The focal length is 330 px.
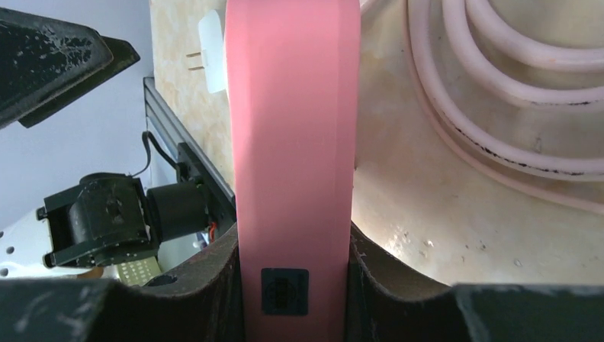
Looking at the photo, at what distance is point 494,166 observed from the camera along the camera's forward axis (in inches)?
4.94

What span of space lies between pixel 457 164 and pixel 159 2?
44.3cm

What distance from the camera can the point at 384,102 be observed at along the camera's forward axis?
163mm

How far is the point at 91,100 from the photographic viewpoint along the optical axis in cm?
55.7

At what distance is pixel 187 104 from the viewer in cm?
41.6

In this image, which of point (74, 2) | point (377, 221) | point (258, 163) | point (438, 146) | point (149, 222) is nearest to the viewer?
point (258, 163)

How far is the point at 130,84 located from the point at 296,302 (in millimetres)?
601

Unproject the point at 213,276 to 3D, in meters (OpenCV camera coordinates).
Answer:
(-0.020, 0.024, 0.075)

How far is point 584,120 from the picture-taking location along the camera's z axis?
0.100m

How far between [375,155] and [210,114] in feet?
0.772

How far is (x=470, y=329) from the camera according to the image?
0.036 meters

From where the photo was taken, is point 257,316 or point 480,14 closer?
point 257,316

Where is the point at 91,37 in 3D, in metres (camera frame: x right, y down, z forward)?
(-0.072, -0.046, 0.113)

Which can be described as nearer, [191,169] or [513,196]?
[513,196]

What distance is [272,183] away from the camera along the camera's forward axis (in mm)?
81

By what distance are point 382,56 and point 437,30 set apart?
1.20 inches

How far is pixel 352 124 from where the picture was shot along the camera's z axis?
0.077 metres

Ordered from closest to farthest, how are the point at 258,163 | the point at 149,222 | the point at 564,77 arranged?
the point at 258,163 < the point at 564,77 < the point at 149,222

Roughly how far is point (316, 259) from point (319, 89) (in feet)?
0.142

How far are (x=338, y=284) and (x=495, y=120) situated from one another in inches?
3.40

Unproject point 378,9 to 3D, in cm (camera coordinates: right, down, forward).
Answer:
(3.6, -7.7, 15.5)

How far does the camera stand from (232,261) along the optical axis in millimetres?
89

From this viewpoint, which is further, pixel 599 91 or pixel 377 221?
pixel 377 221
